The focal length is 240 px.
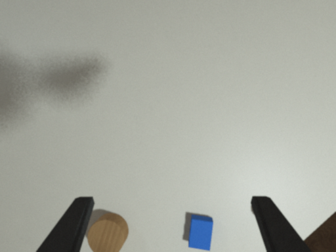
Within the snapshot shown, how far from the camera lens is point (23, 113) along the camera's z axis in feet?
1.432

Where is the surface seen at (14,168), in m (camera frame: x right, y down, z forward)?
(-0.276, 0.076, 0.437)

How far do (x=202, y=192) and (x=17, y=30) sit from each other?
437 mm

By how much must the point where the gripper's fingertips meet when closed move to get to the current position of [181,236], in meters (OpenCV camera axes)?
(0.021, 0.149, 0.286)

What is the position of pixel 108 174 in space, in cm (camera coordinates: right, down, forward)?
(-10.3, 8.5, 42.1)

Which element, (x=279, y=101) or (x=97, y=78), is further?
(x=97, y=78)

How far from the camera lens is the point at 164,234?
41.2 cm

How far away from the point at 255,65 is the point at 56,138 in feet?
1.193

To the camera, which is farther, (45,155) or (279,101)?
(45,155)

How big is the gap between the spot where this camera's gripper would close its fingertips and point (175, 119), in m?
0.292

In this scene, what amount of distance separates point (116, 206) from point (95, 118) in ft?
0.515

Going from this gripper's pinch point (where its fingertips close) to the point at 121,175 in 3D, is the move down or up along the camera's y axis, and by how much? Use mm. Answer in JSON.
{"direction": "down", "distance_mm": 48}

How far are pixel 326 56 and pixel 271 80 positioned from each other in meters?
0.093

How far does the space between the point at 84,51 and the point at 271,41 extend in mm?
318

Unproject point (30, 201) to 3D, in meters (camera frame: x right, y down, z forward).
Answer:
(-0.246, 0.136, 0.434)

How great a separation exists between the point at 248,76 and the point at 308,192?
8.29 inches

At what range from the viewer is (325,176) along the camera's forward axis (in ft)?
1.274

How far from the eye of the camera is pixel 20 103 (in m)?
0.437

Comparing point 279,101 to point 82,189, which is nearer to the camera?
point 279,101

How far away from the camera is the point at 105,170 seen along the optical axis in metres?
0.422

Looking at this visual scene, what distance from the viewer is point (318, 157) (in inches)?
15.33

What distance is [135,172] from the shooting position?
417 mm

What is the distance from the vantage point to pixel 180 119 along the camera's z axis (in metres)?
0.410

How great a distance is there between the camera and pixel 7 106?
1.441ft

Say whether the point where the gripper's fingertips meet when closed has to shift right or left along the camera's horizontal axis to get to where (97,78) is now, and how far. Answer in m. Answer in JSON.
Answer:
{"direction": "left", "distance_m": 0.125}
